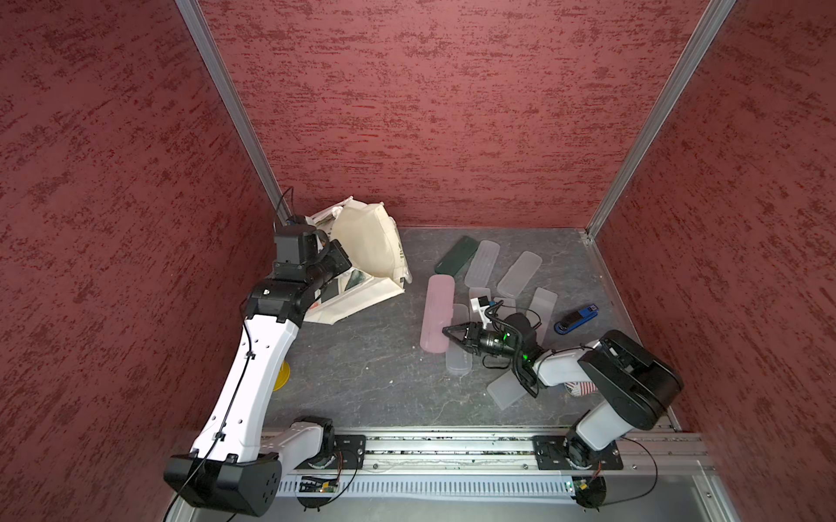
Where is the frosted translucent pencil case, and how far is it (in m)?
(517, 278), 1.084 m
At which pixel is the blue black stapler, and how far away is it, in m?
(588, 312), 0.964 m
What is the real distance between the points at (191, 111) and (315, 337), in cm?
66.0
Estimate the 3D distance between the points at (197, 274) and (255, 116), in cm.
48.3
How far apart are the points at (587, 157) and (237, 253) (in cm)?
112.4
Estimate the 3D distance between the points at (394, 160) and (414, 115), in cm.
16.6
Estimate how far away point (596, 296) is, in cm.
104.6
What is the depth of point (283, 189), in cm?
112.7
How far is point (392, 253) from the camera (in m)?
0.898
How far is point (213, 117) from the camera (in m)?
0.822
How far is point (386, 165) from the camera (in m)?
1.036
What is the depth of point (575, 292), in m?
1.058
